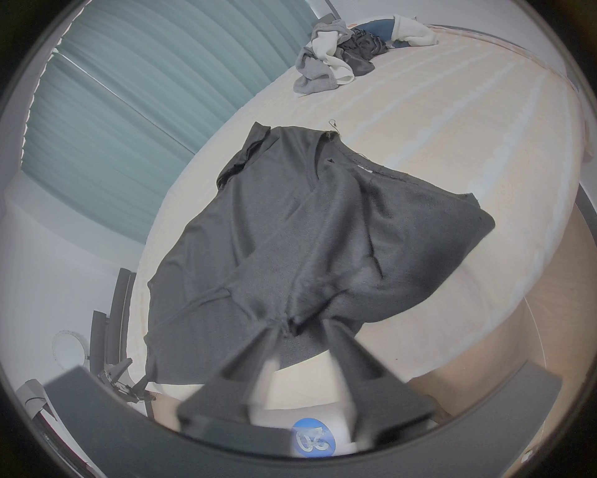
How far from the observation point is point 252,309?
0.499 ft

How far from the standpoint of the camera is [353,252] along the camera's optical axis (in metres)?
0.119

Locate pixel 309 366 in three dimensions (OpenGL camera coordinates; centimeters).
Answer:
(0.9, -9.7, -10.3)

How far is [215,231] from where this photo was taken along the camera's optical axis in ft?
0.830

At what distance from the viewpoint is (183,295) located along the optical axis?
23.2 centimetres

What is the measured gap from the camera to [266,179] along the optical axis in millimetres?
229

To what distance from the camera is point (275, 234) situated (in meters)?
0.171

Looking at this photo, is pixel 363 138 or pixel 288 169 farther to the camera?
pixel 288 169

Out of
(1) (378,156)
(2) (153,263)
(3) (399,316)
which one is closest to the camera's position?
(3) (399,316)

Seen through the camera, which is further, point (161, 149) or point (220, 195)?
point (161, 149)

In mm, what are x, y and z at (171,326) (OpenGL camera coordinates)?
(-228, -157, -222)

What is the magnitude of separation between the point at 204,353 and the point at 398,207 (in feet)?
0.854

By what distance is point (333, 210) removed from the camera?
11.9 cm

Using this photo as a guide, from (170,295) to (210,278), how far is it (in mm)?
169

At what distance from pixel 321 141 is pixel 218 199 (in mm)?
229

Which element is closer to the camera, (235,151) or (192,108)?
(235,151)

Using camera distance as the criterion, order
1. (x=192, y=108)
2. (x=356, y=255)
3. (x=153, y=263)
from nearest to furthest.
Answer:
(x=356, y=255), (x=153, y=263), (x=192, y=108)

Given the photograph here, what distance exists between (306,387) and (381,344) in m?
0.068

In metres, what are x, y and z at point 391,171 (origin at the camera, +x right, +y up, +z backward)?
(0.085, 0.062, -0.128)

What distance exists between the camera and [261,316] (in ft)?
0.481

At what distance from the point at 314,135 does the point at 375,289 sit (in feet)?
0.655

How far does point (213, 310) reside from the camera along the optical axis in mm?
177

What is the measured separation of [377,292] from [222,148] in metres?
0.663
